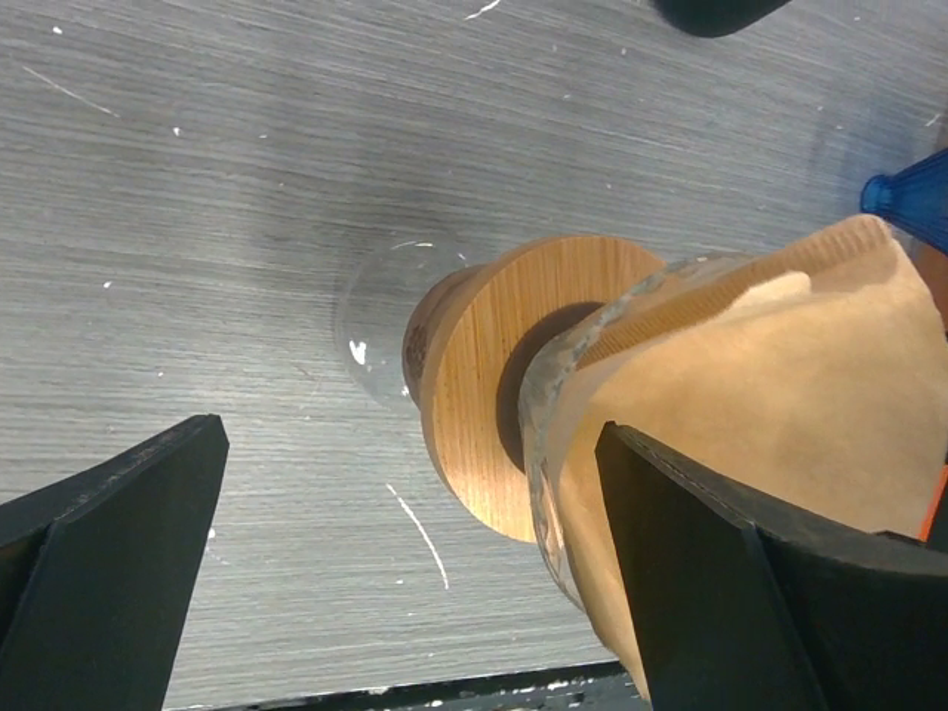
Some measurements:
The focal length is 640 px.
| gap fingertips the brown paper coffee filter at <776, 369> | 82 mm |
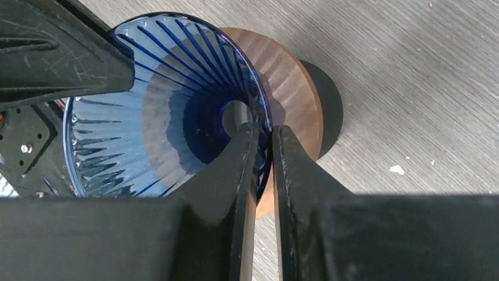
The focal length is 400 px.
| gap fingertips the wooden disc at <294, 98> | 46 mm |
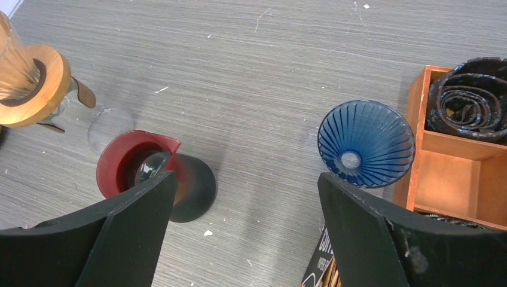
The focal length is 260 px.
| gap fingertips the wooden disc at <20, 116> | 266 mm |
